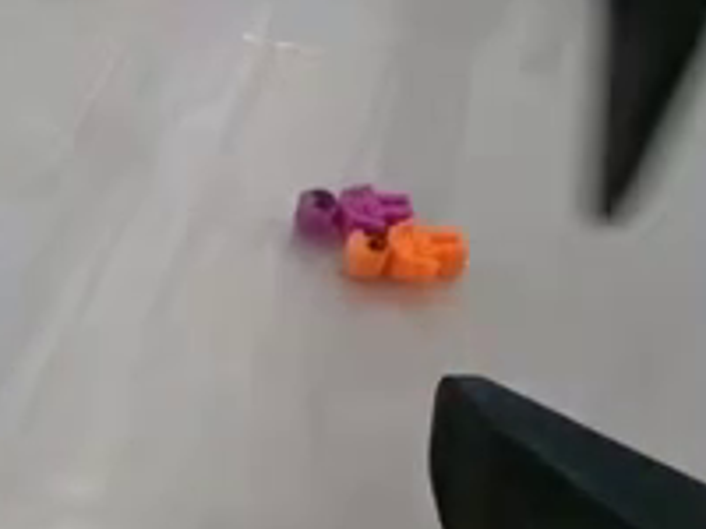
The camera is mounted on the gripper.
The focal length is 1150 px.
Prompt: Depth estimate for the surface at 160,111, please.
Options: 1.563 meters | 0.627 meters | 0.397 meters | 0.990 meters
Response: 0.397 meters

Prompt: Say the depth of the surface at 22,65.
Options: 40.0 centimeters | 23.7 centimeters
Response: 40.0 centimeters

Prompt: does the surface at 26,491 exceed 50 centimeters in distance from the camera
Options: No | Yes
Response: No

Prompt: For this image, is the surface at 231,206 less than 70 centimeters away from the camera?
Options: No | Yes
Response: Yes

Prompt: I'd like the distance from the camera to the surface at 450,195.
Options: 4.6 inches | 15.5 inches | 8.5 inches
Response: 15.5 inches

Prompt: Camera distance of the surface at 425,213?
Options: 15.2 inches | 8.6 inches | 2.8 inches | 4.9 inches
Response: 15.2 inches

